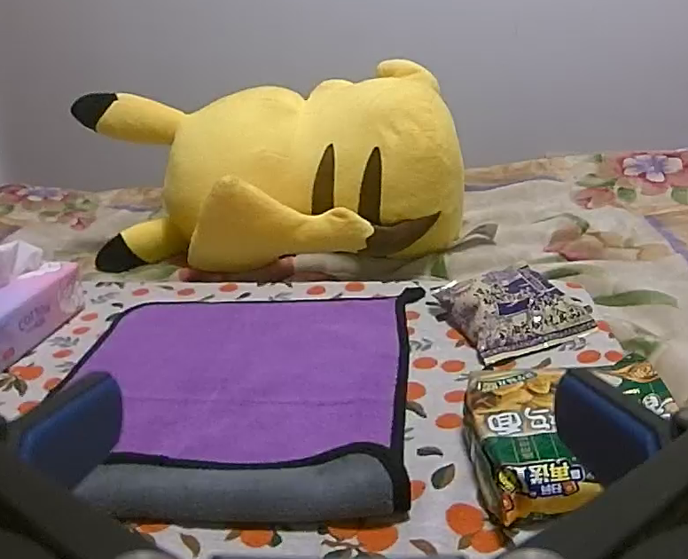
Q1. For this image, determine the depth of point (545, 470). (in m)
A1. Somewhere near 0.353 m.

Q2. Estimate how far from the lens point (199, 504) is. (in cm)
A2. Around 37.9 cm.

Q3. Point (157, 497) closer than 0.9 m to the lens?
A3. Yes

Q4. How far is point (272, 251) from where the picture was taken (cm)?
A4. Depth: 76.1 cm.

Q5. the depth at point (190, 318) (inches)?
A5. Looks like 25.9 in.

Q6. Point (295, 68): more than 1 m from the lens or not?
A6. Yes

